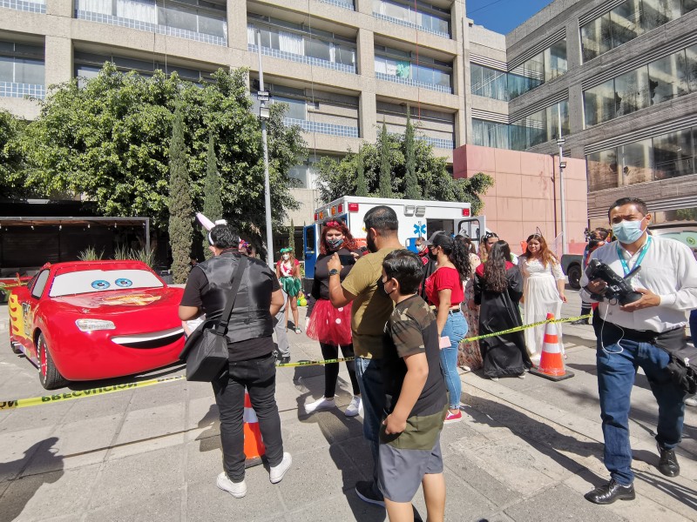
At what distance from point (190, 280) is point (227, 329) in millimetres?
419

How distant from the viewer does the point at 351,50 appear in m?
26.7

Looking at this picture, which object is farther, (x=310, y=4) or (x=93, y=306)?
(x=310, y=4)

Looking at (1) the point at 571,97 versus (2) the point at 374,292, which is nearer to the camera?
(2) the point at 374,292

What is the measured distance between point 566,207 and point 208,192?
2353 centimetres

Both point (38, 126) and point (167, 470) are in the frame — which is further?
point (38, 126)

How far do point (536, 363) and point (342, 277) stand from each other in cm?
359

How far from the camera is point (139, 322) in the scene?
455cm

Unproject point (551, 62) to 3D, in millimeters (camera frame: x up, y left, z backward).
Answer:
(16051, -16332, -30141)

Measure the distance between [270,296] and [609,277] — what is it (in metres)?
2.28

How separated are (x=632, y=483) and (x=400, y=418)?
6.38 feet

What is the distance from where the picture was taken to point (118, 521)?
91.2 inches

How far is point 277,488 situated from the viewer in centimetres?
261

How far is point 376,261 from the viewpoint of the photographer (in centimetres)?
232

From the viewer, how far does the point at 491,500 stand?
2.41 meters

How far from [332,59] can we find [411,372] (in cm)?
2844

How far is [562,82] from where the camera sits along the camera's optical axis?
95.3ft

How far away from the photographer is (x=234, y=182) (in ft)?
56.3

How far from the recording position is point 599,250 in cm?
282

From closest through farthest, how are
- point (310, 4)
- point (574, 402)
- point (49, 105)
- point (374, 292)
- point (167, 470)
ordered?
point (374, 292), point (167, 470), point (574, 402), point (49, 105), point (310, 4)

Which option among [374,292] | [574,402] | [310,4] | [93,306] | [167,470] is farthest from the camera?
[310,4]

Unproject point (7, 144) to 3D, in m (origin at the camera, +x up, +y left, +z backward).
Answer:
(4.91, 14.38, -15.77)

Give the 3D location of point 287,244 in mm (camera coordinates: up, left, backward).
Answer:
(1120, 3991, -24641)
